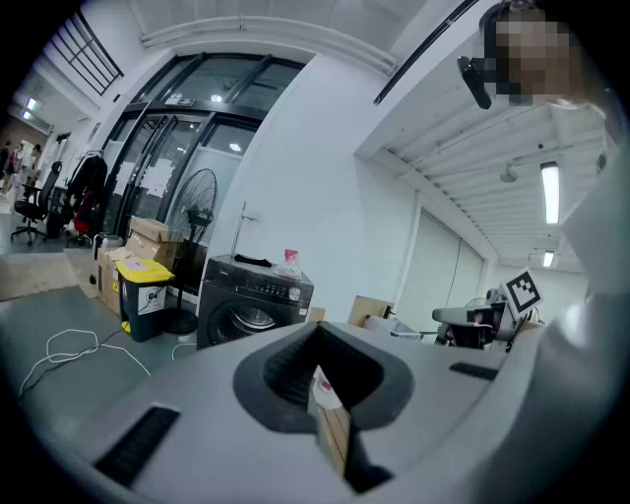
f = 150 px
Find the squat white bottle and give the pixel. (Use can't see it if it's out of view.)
can't see it
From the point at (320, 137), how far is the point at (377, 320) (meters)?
2.27 m
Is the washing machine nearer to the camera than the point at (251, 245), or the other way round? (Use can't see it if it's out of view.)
the washing machine
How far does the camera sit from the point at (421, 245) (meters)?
2.15 m
